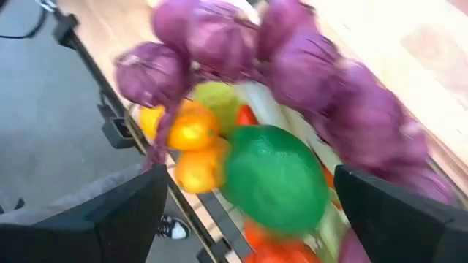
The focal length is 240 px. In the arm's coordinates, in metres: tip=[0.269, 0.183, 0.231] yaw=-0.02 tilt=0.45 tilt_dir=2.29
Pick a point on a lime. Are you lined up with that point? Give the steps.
Lime: pixel (274, 177)
Spot straight below the gripper: (273, 158)
Gap right in the image ≈ 0.001 m
Gap up in the image ≈ -0.013 m
Image right, in the arm's axes = (cos(yaw), sin(yaw)) = (cos(-0.02), sin(-0.02)) = (1.000, -0.020)
Image up, in the arm's axes = (-sin(yaw), cos(yaw)) = (0.020, 1.000)
Move = gap right * image right + gap up * image up = 0.001 * (1.000, -0.020) + (-0.013) * (0.020, 1.000) = (0.001, -0.013) m
New position = tip + move = (0.269, 0.183) + (0.001, -0.013) = (0.270, 0.170) m
Length of the move = sqrt(0.001^2 + (-0.013)^2) = 0.013 m
Lined up (within 0.02 m)? 0.013 < 0.02, so yes
